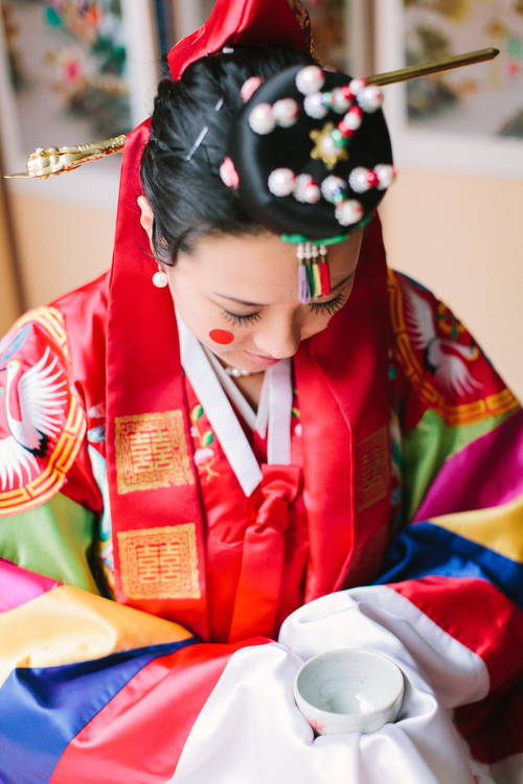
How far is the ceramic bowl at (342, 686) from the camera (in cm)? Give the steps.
Edges: (293, 691), (405, 691)
Actual size ≈ 11.6 cm
Size in the image = 405 − 293 = 112 px
Focal length ≈ 950 px
Distance from the camera = focal length × actual size ÷ size in the image = 950 × 11.6 ÷ 112 = 98.4 cm
